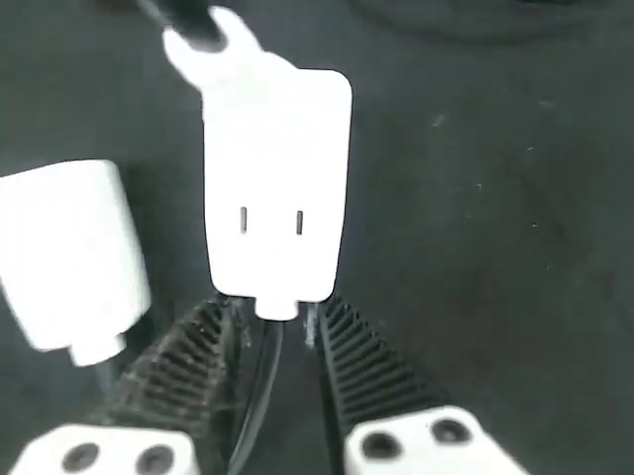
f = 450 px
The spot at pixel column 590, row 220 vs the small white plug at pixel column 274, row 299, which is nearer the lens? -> the small white plug at pixel column 274, row 299
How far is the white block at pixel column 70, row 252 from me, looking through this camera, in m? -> 0.129 meters
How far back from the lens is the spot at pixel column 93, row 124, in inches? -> 5.7 inches
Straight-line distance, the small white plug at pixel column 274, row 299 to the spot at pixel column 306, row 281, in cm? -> 1.0 centimeters
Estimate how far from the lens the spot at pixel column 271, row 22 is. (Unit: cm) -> 15.1 centimeters
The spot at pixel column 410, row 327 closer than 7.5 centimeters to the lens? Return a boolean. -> false
